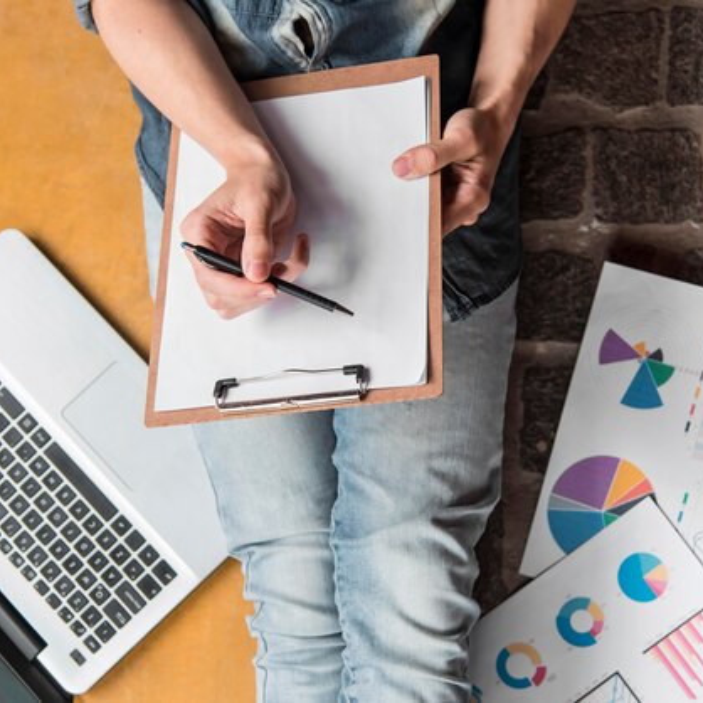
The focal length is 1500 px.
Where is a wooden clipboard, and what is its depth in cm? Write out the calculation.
Location: (434, 241)
Endpoints: (246, 416), (401, 59)
Size in the image = √((401 - 246)² + (416 - 59)²) = 389 px
Real size ≈ 30.0 cm
Depth = focal length × real size / size in the image = 1500 × 30.0 / 389 = 115.7 cm
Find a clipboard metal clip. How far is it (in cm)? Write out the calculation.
Location: (286, 401)
Endpoints: (214, 397), (367, 382)
Size in the image = √((367 - 214)² + (397 - 382)²) = 154 px
Real size ≈ 11.5 cm
Depth = focal length × real size / size in the image = 1500 × 11.5 / 154 = 112.0 cm
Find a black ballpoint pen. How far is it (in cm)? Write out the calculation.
Location: (276, 281)
Endpoints: (182, 246), (352, 315)
Size in the image = √((352 - 182)² + (315 - 246)²) = 183 px
Real size ≈ 13.5 cm
Depth = focal length × real size / size in the image = 1500 × 13.5 / 183 = 110.7 cm
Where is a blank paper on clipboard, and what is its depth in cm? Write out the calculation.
Location: (342, 253)
Endpoints: (197, 407), (422, 78)
Size in the image = √((422 - 197)² + (407 - 78)²) = 399 px
Real size ≈ 30.6 cm
Depth = focal length × real size / size in the image = 1500 × 30.6 / 399 = 115.0 cm
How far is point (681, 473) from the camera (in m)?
1.441
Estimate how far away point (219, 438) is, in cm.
129.0
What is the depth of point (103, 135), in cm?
148.1
